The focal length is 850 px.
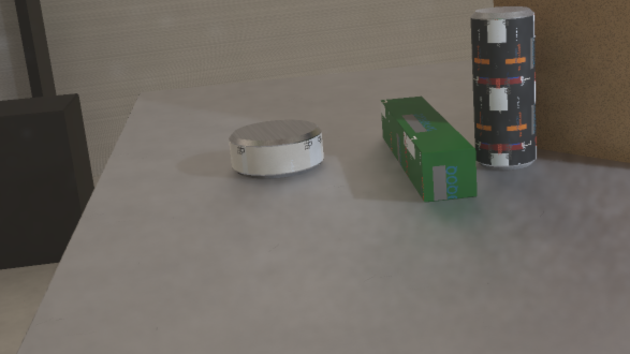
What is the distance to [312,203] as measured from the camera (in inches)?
26.80

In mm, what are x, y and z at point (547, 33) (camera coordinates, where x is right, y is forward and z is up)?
(205, 736, 126)

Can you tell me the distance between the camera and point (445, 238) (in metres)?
0.582

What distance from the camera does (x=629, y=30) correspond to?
26.72 inches

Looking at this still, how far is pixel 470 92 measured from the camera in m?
1.038

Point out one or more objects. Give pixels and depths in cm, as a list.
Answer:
- box [429,149]: 65.4 cm
- can [276,148]: 74.5 cm

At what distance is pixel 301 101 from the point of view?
107.2 cm

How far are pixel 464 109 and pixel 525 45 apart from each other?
10.43 inches

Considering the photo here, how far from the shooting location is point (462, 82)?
1108 millimetres

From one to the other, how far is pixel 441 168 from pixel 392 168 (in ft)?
0.349

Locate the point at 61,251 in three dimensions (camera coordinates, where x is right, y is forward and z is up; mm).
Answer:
(-695, 2390, -205)

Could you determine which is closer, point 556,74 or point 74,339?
point 74,339

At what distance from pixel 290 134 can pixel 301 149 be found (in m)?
0.018

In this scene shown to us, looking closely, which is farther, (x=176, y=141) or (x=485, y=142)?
(x=176, y=141)

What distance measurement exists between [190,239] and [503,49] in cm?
29.3

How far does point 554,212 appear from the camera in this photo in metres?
0.610

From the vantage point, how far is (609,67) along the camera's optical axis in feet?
2.298
